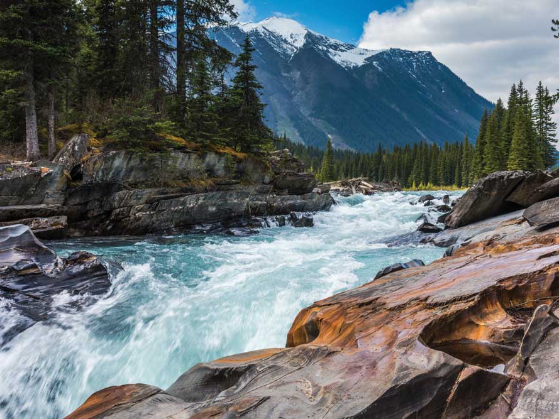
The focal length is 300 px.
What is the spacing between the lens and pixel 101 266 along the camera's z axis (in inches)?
377

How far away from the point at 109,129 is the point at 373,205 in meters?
24.5

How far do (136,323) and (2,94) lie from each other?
1528 centimetres

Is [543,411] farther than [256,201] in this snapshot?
No

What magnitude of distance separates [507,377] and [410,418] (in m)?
0.97

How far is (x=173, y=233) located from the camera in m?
17.5

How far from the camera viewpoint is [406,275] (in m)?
6.43

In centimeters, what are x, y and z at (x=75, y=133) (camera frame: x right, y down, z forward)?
(-1147, -428, 1756)

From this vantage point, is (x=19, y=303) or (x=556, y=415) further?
(x=19, y=303)

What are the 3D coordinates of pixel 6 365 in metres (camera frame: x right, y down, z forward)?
(-4.98, 2.85, 5.76)

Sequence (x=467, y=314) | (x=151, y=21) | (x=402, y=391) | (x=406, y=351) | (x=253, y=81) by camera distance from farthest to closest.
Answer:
(x=253, y=81) > (x=151, y=21) > (x=467, y=314) > (x=406, y=351) > (x=402, y=391)

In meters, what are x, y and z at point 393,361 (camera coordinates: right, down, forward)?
(1.16, 1.54, 3.03)

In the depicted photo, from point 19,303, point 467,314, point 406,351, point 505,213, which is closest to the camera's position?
point 406,351

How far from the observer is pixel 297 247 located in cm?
1457

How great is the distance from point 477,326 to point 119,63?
75.1 feet

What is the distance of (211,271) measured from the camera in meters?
11.0

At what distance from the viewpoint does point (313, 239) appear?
1676 centimetres

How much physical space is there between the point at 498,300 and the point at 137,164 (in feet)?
54.7

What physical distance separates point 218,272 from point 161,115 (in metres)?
11.8

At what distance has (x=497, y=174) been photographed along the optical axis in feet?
46.1

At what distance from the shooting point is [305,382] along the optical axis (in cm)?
315

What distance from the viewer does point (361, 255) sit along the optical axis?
509 inches

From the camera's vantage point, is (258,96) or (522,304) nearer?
(522,304)
